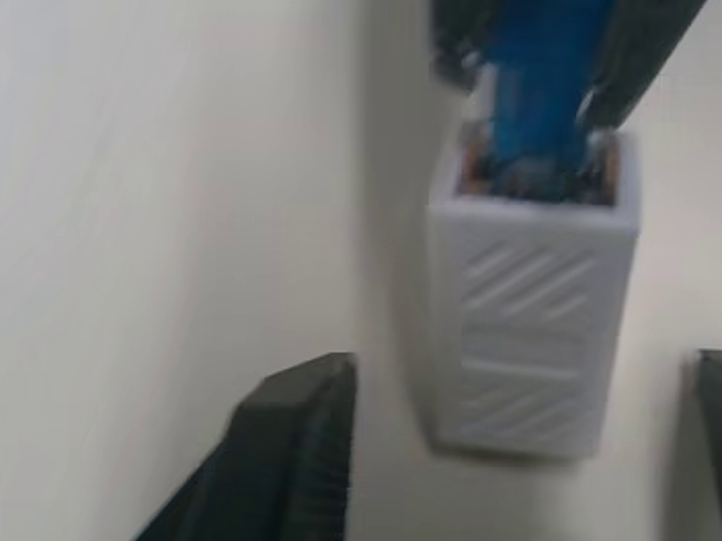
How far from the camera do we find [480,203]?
81mm

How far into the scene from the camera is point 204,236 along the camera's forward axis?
4.96 inches

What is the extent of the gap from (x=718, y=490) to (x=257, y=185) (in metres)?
0.080

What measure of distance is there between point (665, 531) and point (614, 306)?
32mm

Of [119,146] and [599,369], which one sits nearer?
[599,369]

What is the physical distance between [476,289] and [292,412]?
0.077 feet

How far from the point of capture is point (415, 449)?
10.3 cm

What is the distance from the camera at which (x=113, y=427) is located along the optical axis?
0.113 metres

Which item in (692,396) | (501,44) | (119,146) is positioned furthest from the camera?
(119,146)

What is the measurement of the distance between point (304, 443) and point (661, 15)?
0.050m

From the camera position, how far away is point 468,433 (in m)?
0.099

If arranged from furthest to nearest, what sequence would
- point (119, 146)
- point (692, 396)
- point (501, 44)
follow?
point (119, 146)
point (692, 396)
point (501, 44)

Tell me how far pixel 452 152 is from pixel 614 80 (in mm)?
20

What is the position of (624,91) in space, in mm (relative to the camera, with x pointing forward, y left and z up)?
(72, -24, 16)

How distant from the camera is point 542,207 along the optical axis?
0.080 metres

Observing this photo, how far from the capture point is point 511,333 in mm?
89

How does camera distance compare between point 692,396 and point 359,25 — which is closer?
point 692,396

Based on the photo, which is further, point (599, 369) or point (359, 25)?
point (359, 25)

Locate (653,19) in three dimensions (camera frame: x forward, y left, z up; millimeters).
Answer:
(68, -25, 22)

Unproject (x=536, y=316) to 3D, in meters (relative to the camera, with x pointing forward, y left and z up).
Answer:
(0.087, -0.019, -0.005)

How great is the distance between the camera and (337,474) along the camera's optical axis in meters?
0.092

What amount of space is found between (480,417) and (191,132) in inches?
2.72

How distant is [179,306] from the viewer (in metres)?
0.121
